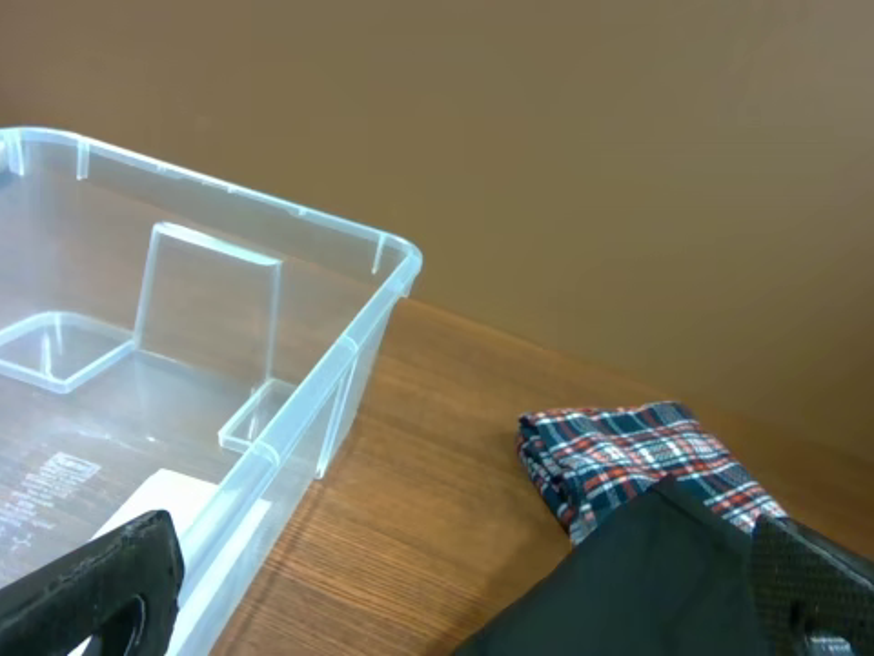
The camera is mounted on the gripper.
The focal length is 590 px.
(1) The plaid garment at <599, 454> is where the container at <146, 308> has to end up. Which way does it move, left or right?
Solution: right
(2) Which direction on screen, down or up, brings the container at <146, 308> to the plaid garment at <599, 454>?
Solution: down
